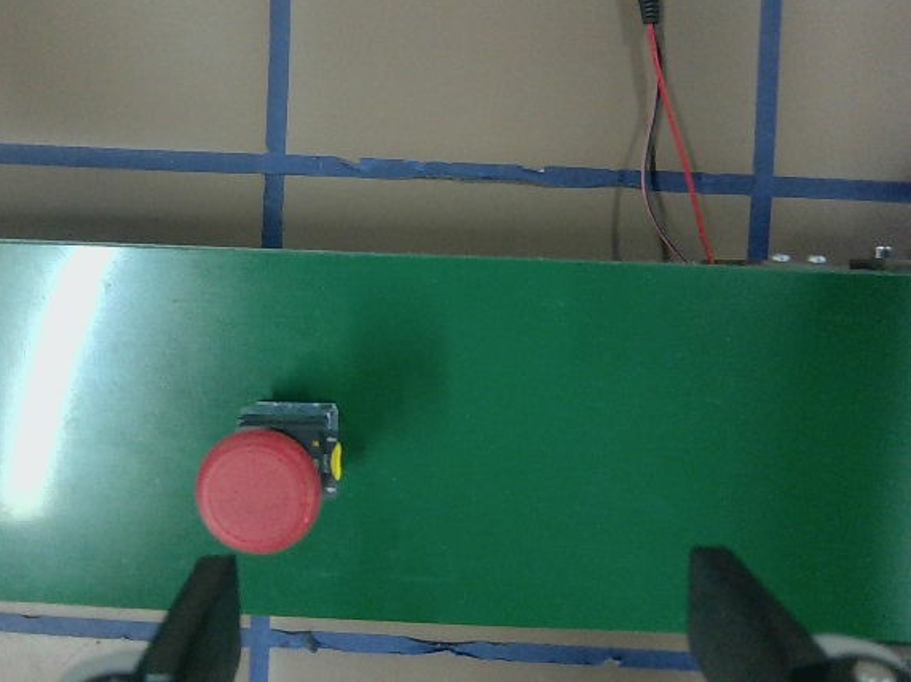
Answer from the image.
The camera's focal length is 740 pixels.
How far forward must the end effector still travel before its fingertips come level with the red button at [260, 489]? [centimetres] 8.1 centimetres.
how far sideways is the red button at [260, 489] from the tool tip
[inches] Left: 2.3 inches.
